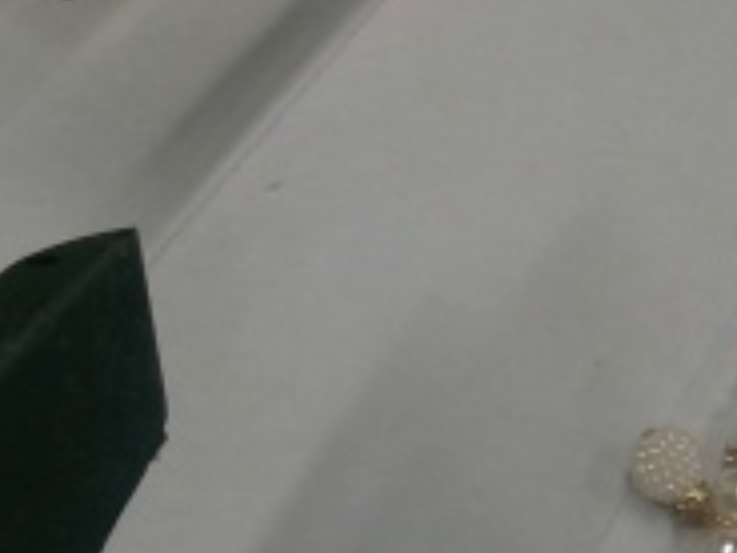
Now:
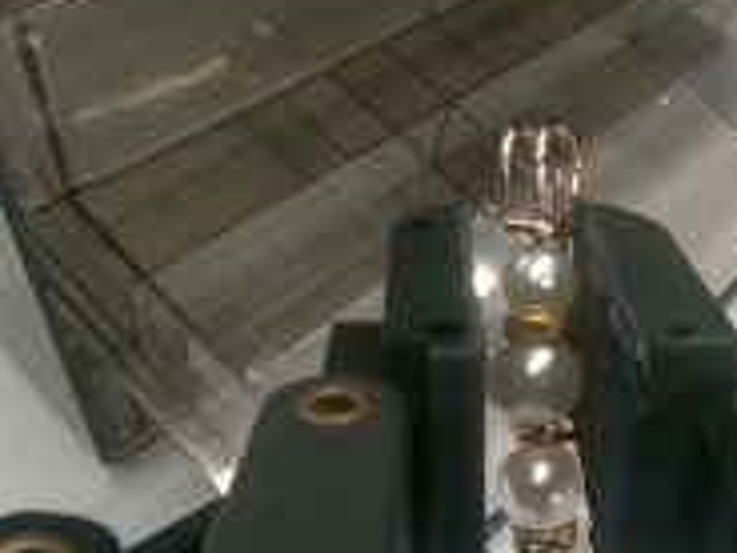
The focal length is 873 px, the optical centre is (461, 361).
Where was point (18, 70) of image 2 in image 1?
out of view
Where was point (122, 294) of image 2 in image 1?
out of view
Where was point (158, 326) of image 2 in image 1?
out of view
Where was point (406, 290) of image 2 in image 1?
on the gripper
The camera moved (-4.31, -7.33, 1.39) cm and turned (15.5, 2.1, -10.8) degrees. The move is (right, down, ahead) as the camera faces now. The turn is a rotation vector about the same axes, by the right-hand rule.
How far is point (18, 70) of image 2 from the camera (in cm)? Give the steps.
In image 1: out of view, so can't triangulate
Depth ≈ 9.8 cm
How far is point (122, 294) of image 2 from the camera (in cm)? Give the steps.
In image 1: out of view, so can't triangulate
Depth ≈ 13.6 cm
